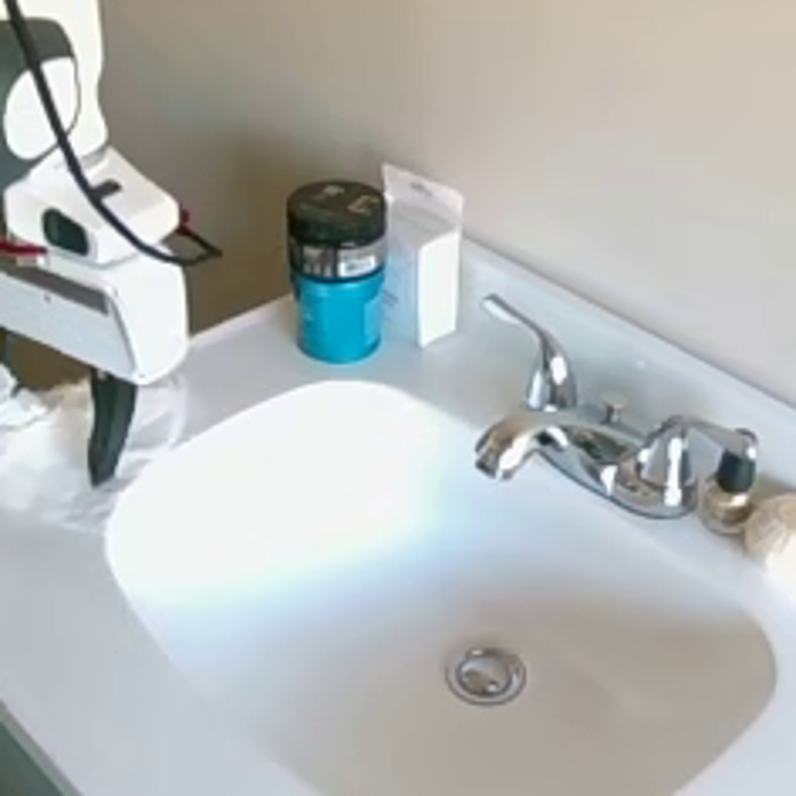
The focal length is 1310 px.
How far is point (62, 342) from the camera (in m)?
0.779
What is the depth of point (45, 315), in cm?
77.7
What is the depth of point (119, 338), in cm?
75.0
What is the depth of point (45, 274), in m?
0.765
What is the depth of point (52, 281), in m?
0.765
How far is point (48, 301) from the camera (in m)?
0.770
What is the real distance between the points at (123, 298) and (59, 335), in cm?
7.5
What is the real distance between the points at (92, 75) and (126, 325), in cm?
13.7
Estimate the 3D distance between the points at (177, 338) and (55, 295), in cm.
7.5
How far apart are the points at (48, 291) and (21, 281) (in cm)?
2.2
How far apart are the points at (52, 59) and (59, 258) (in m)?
0.129
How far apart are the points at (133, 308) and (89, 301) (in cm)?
4.2
